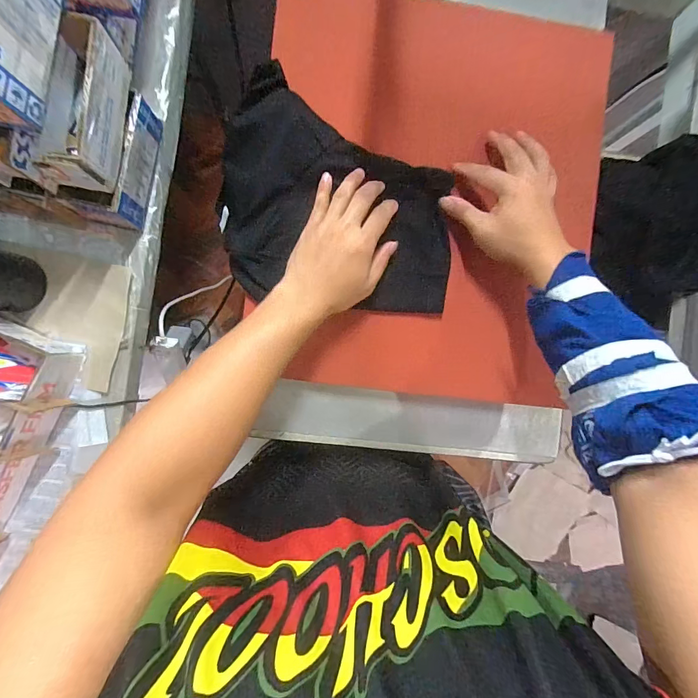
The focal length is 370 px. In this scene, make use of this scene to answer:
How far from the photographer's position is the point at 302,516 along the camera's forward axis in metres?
0.32

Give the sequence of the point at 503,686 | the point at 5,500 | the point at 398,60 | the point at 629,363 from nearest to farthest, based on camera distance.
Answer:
the point at 503,686, the point at 629,363, the point at 398,60, the point at 5,500

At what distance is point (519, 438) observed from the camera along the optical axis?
46.1 cm

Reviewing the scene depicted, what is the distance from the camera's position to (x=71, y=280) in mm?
522

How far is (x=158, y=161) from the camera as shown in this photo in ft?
1.74

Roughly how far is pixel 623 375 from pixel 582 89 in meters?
0.35

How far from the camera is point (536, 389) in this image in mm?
437

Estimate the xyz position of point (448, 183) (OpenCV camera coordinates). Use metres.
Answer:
(0.110, -0.183, 0.408)

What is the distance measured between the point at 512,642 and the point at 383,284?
33.3cm

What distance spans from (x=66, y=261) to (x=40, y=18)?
10.94 inches

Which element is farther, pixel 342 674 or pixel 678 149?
pixel 678 149

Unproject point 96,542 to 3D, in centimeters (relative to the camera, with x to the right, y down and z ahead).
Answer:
(-14.6, 11.2, 21.4)

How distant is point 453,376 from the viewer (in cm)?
44.1

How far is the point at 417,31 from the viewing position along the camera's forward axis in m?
0.44

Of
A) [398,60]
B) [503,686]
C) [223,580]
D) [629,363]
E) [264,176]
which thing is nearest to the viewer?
[503,686]

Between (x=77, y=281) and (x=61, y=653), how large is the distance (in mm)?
493

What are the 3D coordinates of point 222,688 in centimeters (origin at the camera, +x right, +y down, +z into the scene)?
(-5.5, 14.8, 16.0)

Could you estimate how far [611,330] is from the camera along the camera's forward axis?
0.31 meters

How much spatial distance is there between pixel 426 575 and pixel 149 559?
17.0cm

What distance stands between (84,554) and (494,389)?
1.338ft

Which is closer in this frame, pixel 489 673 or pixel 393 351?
pixel 489 673

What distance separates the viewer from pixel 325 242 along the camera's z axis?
14.30 inches

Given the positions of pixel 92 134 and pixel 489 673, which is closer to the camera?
pixel 489 673
